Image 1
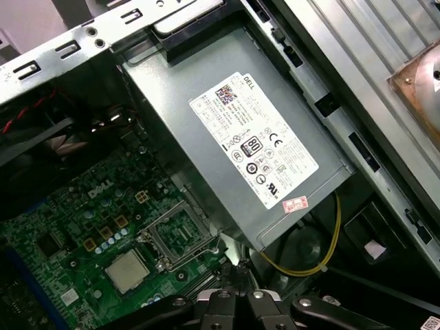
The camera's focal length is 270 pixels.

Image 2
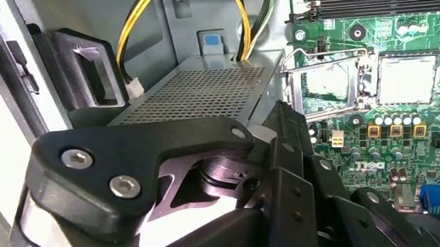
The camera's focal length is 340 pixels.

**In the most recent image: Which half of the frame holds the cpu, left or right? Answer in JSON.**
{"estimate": "right"}

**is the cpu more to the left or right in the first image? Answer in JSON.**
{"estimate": "left"}

